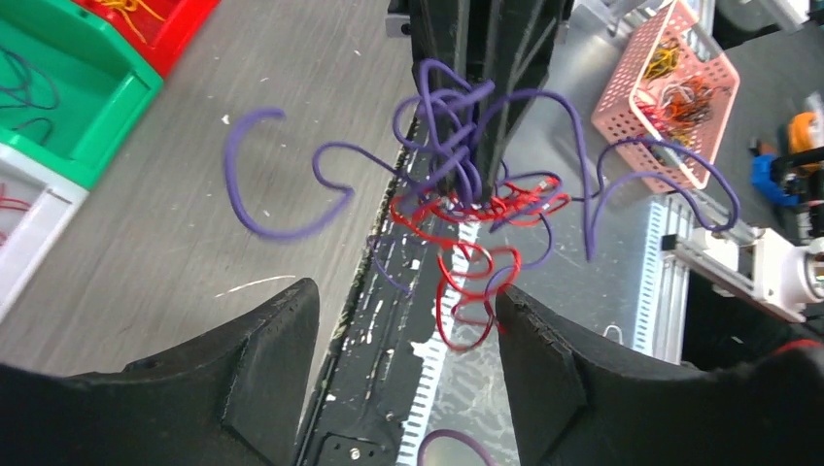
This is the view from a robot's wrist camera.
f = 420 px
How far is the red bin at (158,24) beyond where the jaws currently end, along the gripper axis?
Approximately 33.8 cm.
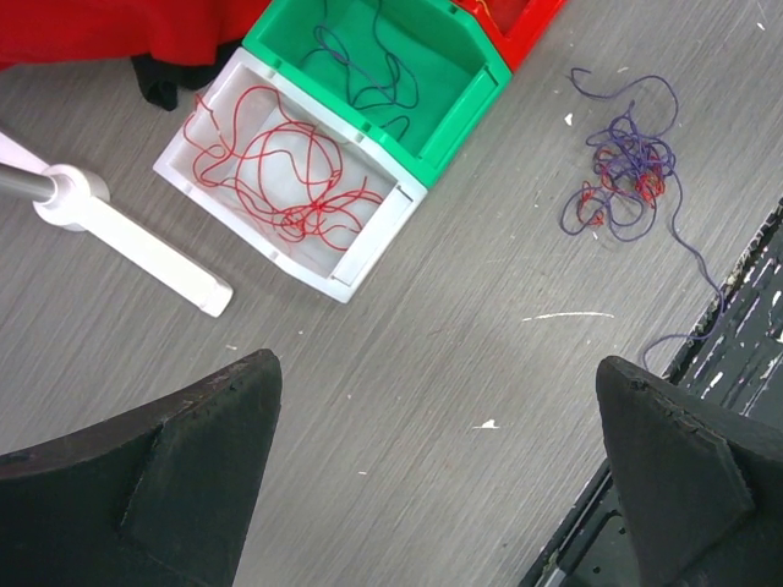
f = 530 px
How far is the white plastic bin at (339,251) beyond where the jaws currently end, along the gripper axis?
Approximately 25.7 cm.
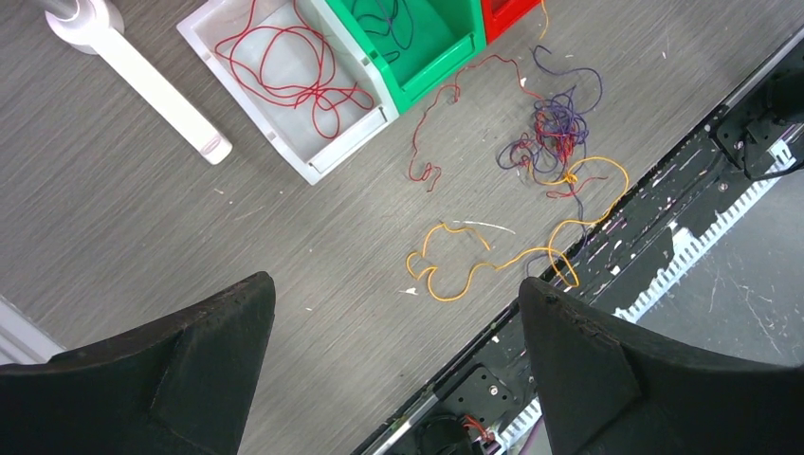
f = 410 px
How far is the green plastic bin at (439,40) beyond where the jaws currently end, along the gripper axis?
Approximately 37.8 cm.
